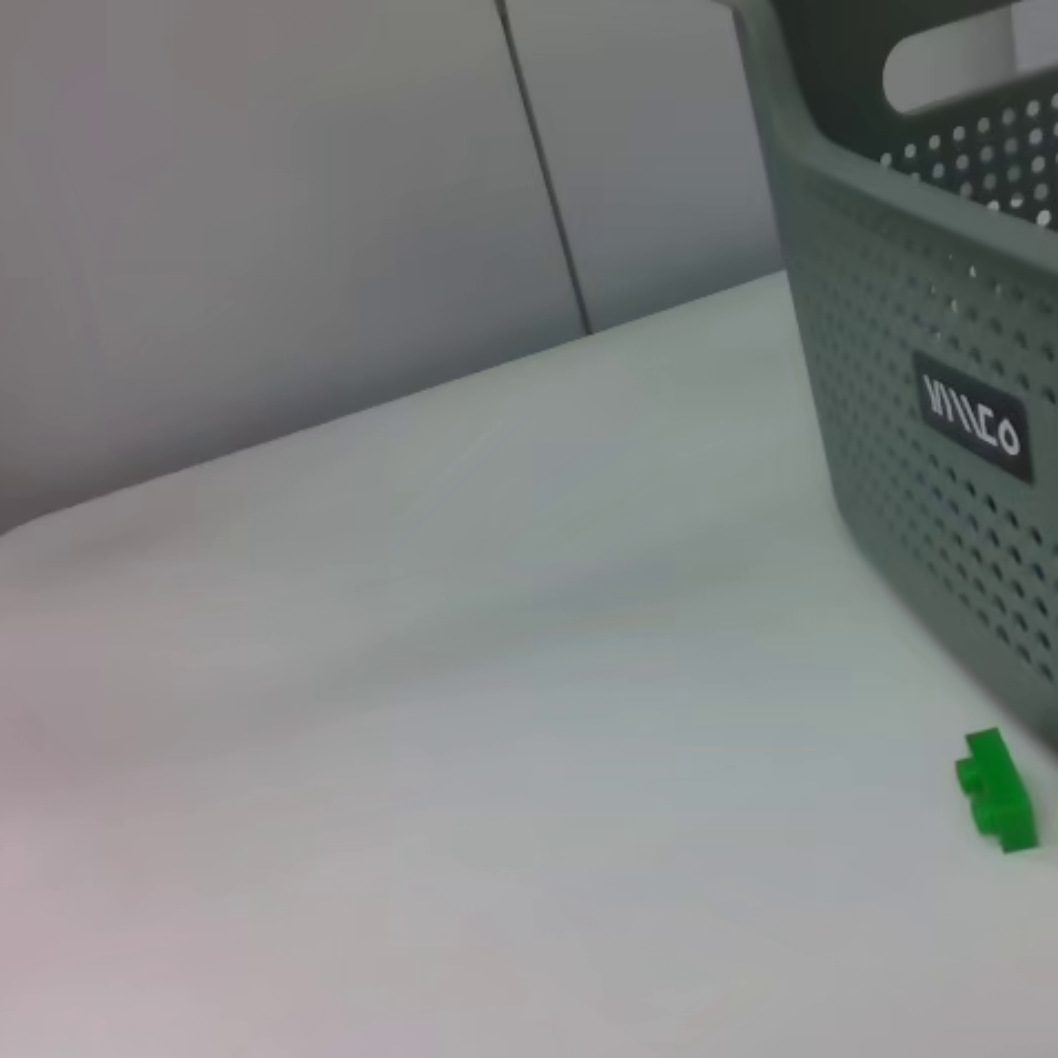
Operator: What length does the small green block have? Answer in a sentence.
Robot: In the real world, the longest dimension of the small green block is about 0.033 m.
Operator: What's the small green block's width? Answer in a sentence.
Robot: From the image, the width of the small green block is estimated at 0.014 m.
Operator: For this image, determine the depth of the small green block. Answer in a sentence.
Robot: The small green block appears at a camera distance of 0.340 m.
